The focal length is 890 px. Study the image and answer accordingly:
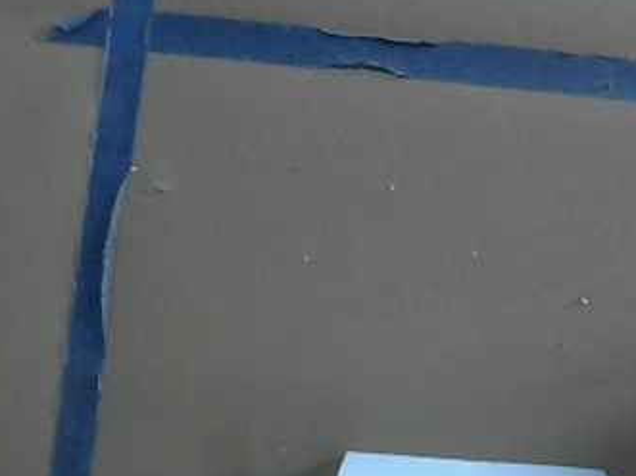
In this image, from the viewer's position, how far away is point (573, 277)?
20.1cm

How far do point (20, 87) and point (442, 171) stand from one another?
0.102 metres

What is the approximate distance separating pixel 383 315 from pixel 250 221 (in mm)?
38

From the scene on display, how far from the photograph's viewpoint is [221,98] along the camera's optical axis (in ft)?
0.694

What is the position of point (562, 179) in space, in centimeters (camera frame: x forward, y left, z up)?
(20.2, -5.7, 1.4)

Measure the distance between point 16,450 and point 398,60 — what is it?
0.127 m

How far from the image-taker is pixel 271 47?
8.28 inches

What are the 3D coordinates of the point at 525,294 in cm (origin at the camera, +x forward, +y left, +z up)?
(20.3, -4.8, -1.3)

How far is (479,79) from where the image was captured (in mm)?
204

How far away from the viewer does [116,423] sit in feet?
0.702

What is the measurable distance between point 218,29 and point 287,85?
0.069 feet

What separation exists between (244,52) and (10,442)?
0.106 meters

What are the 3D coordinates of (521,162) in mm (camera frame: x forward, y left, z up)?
(203, -47, 18)

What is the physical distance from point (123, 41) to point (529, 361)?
0.398 feet

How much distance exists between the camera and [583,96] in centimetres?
20.1

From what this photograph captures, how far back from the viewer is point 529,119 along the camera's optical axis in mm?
203

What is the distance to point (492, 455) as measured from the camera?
20.4 centimetres

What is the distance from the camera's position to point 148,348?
8.40 inches
